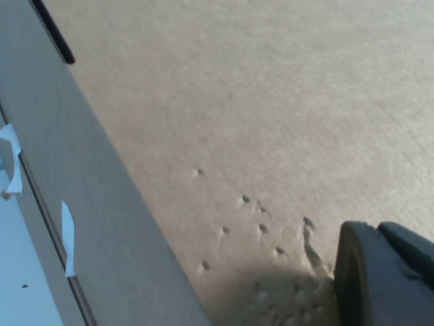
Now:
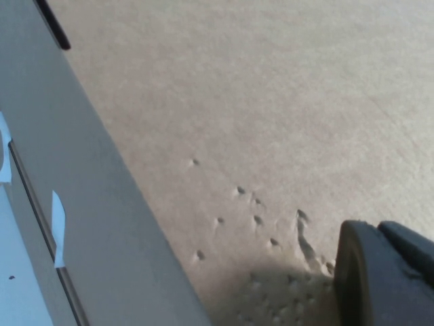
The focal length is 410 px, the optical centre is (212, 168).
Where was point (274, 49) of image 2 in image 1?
[277, 56]
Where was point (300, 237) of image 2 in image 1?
[306, 245]
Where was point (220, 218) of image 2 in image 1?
[225, 227]
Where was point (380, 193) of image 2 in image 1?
[387, 198]
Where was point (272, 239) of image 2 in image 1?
[278, 247]
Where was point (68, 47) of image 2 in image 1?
[73, 61]
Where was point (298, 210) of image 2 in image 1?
[304, 217]
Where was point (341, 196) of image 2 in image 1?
[347, 202]
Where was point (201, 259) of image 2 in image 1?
[206, 269]
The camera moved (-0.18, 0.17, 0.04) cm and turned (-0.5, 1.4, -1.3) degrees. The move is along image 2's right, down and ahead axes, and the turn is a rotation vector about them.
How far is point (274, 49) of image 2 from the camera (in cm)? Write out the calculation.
Match in image 1: (277, 56)
Lens distortion: small
With the camera's turn undone = (277, 56) rotated by (0.5, -1.4, 1.3) degrees = (269, 54)
Shift in x = 269 - 274 = -5 px, too small to triangulate
Depth ≈ 18.4 cm
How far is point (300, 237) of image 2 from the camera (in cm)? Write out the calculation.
Match in image 1: (306, 245)
Lens distortion: small
With the camera's turn undone = (306, 245) rotated by (0.5, -1.4, 1.3) degrees = (294, 243)
Shift in x = 294 - 300 = -6 px, too small to triangulate
Depth ≈ 12.5 cm
